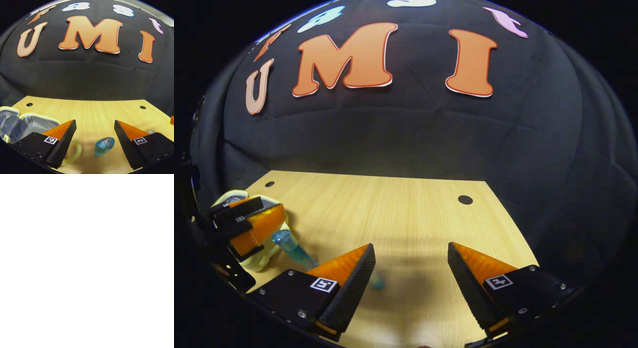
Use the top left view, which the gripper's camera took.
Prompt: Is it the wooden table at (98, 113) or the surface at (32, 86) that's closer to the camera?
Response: The wooden table at (98, 113).

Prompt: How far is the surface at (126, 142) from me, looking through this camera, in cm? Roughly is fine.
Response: Somewhere near 6 cm.

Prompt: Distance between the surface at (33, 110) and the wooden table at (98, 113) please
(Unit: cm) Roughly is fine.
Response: Straight line: 41 cm.

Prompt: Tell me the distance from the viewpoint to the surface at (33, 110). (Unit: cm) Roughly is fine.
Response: Roughly 38 cm.

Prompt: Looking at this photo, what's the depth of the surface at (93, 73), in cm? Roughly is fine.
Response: Somewhere near 47 cm.

